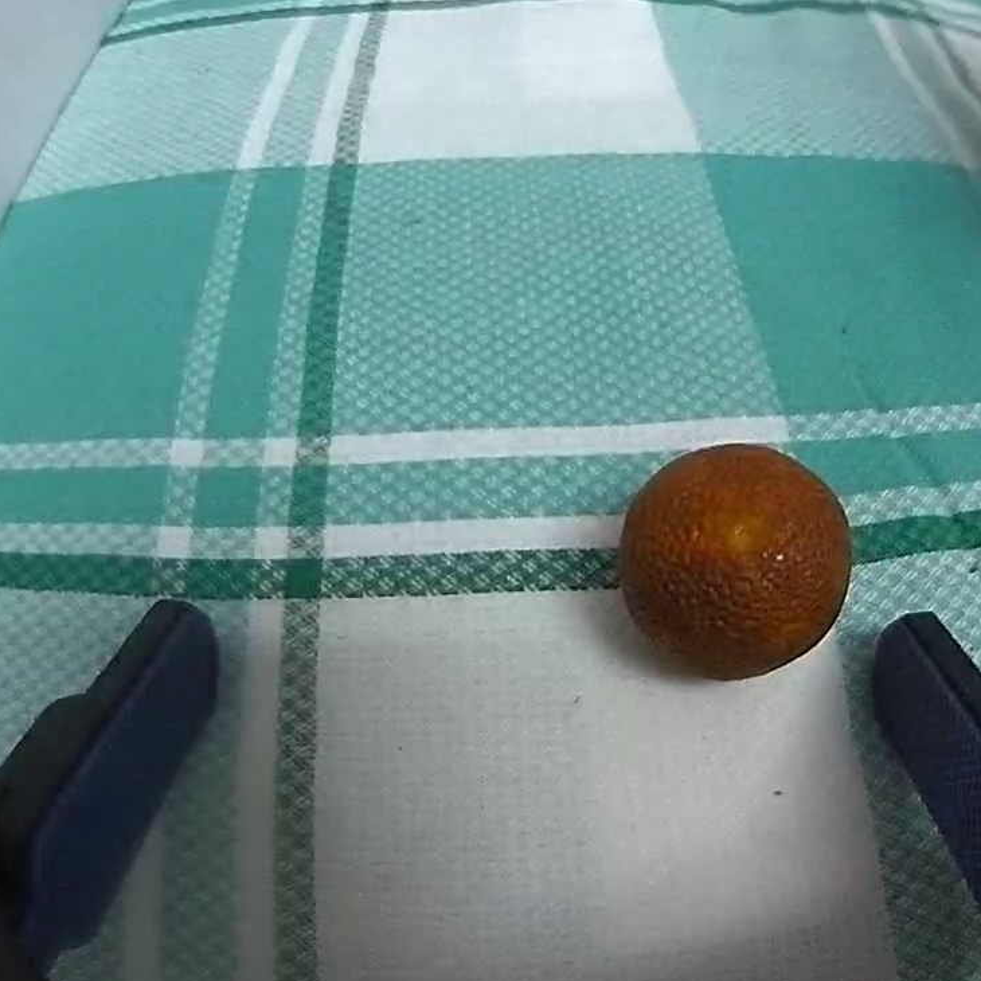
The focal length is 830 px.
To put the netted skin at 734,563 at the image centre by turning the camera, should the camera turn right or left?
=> right
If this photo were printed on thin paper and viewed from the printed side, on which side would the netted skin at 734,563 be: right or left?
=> right
